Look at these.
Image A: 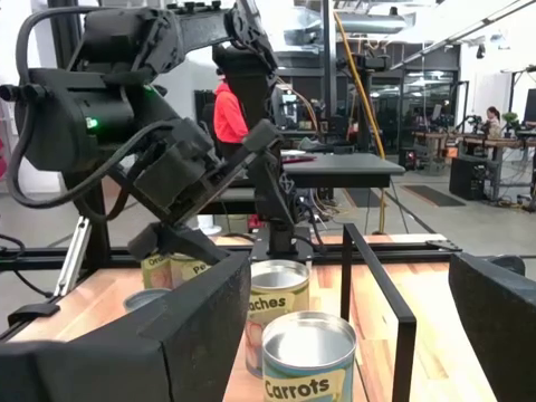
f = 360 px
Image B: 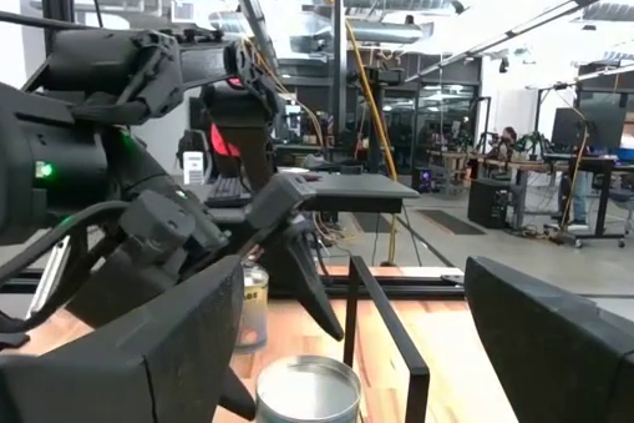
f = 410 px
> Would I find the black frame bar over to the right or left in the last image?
right
